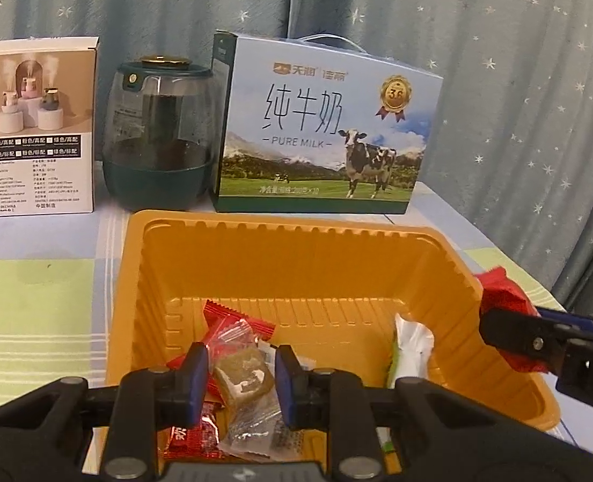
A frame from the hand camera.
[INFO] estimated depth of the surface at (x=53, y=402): 76 mm.
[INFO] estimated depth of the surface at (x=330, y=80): 424 mm.
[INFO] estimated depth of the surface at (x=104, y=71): 540 mm.
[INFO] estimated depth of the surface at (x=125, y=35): 542 mm.
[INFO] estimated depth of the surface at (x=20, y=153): 333 mm.
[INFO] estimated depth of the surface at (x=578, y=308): 1167 mm.
